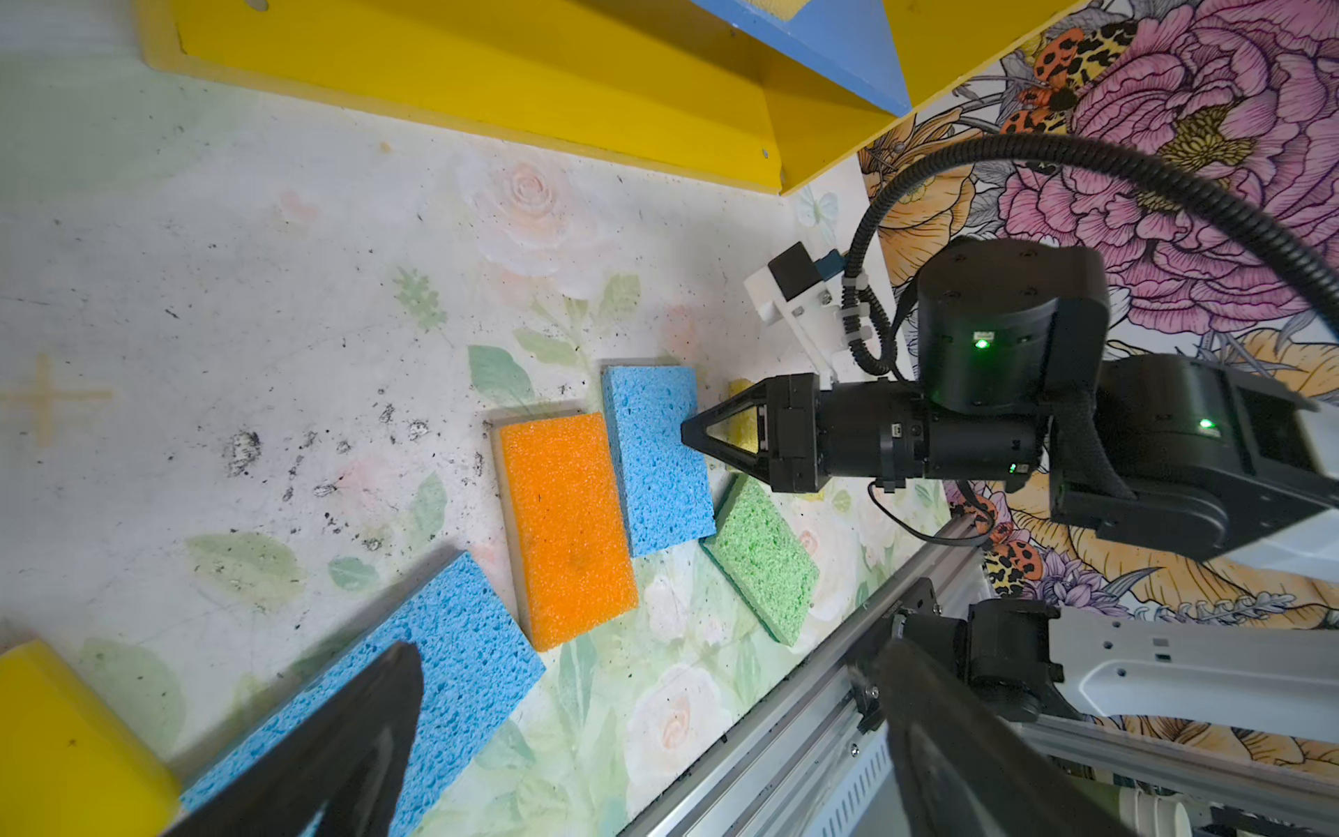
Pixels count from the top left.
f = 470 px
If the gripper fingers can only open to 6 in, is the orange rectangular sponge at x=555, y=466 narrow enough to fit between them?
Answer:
yes
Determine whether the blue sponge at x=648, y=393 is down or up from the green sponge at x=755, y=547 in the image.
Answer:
up
